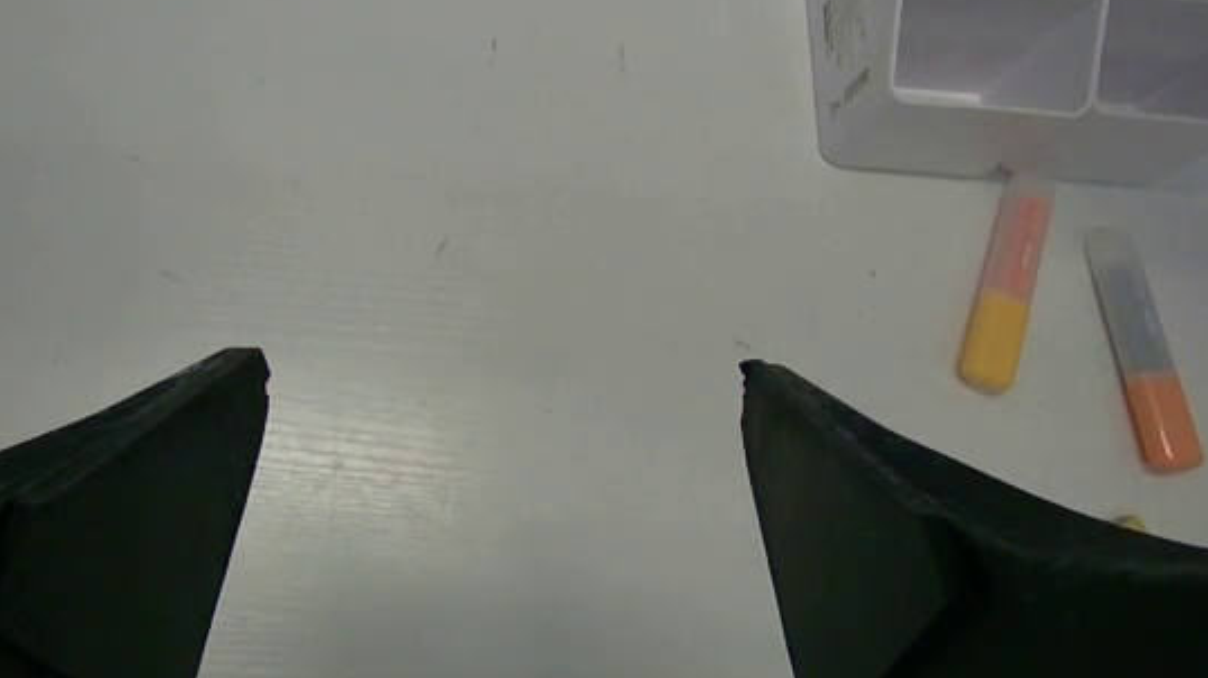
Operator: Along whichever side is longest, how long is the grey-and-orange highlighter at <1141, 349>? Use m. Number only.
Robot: 0.119
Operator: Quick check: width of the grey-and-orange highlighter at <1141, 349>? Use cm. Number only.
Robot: 2.4
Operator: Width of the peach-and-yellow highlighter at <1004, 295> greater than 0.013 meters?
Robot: Yes
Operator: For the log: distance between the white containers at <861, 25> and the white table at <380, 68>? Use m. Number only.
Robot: 0.221
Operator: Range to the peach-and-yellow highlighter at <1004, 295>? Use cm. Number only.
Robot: 41.0
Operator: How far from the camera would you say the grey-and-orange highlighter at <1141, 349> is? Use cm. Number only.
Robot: 41.4
